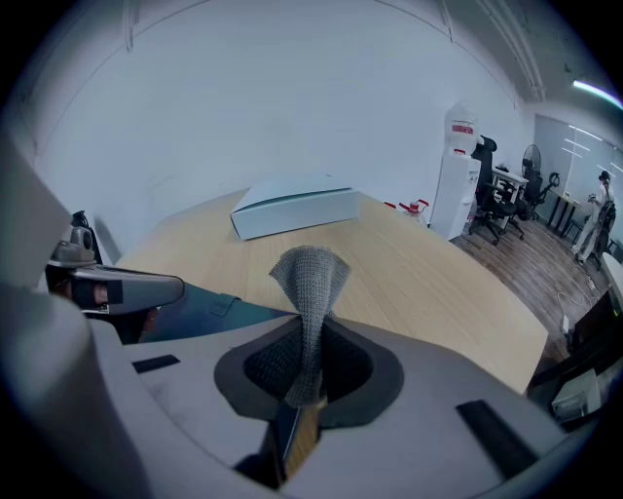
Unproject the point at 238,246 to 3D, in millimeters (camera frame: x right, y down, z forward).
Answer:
(-144, 2, 266)

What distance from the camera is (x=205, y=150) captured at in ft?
2.120

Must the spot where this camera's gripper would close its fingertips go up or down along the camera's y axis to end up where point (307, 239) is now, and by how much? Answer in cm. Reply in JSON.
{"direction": "up", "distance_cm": 6.3}

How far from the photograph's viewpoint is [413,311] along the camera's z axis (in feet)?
0.399

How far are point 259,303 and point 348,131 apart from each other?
104.3 cm

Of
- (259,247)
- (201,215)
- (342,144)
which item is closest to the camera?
(259,247)

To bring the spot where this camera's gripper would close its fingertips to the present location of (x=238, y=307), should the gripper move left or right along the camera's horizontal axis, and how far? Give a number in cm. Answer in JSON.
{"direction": "left", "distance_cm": 6.8}

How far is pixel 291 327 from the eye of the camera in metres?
0.083

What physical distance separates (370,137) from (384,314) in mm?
1098

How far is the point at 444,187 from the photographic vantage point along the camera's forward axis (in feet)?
3.576

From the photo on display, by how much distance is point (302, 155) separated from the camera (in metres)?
0.806

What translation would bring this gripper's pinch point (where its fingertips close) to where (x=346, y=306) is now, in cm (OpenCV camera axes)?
(4.0, 0.9, 3.4)

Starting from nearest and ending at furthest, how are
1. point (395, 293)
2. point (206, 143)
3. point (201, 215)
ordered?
point (395, 293) < point (201, 215) < point (206, 143)

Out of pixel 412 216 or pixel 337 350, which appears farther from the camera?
pixel 412 216

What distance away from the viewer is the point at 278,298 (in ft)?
0.524

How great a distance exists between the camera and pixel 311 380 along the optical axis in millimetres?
83

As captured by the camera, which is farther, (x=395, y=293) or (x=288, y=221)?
(x=288, y=221)

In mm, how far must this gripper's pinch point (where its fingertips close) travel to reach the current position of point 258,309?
49

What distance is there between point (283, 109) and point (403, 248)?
0.932 metres

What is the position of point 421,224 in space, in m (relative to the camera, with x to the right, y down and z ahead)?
(0.200, -0.038, 0.237)

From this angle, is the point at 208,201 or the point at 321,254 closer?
the point at 321,254

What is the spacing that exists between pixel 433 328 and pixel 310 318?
0.117 meters

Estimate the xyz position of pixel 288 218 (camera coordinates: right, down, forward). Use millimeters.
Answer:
(-45, -48, 264)

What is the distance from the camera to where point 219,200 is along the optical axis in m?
0.680

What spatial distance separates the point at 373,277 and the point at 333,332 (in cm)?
10.7

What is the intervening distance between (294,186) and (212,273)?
0.744ft

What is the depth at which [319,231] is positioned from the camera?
0.873ft
